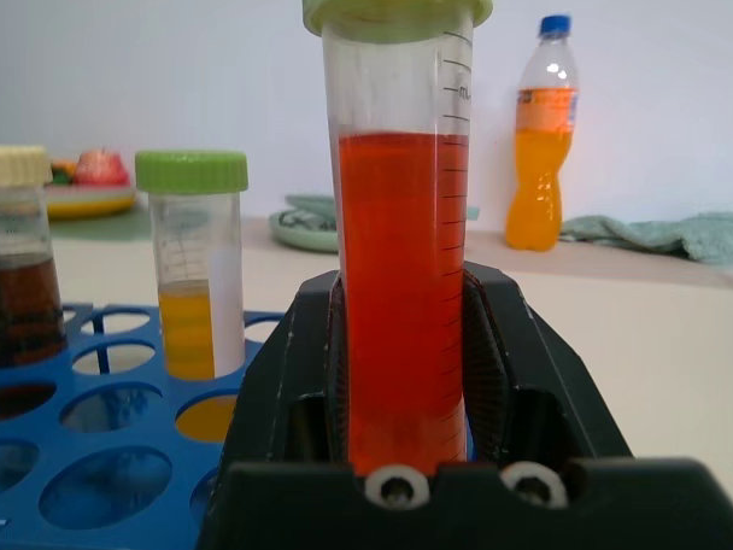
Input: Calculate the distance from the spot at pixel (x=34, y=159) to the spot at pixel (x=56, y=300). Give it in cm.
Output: 5.2
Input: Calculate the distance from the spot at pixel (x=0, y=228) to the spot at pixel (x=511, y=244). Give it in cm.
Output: 49.7
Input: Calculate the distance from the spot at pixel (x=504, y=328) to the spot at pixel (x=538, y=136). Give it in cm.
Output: 52.3
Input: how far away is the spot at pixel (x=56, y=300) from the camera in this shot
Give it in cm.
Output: 17.6
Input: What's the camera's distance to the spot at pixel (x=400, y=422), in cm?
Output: 9.2
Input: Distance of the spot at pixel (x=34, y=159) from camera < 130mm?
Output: no
